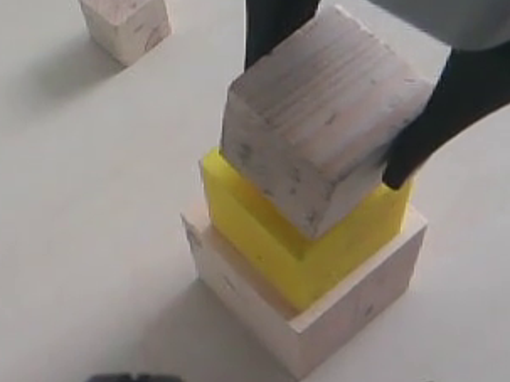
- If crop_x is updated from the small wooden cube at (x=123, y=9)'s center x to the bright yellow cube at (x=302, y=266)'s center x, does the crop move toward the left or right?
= right
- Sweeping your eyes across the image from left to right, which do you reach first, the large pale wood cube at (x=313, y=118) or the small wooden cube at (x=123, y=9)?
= the small wooden cube
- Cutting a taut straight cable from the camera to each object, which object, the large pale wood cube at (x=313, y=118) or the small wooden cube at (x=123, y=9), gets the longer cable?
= the small wooden cube
